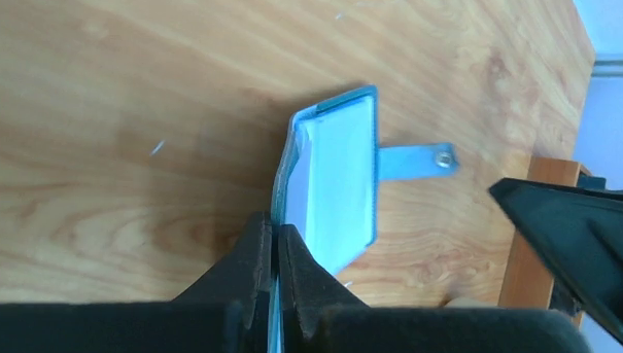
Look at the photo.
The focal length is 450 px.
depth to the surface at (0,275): 135 millimeters.
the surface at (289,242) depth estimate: 117 millimeters.
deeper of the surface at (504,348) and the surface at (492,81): The surface at (492,81).
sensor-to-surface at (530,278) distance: 523 millimeters.
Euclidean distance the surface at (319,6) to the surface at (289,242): 150 millimeters.
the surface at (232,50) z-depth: 189 millimeters.
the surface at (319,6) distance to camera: 225 millimeters.
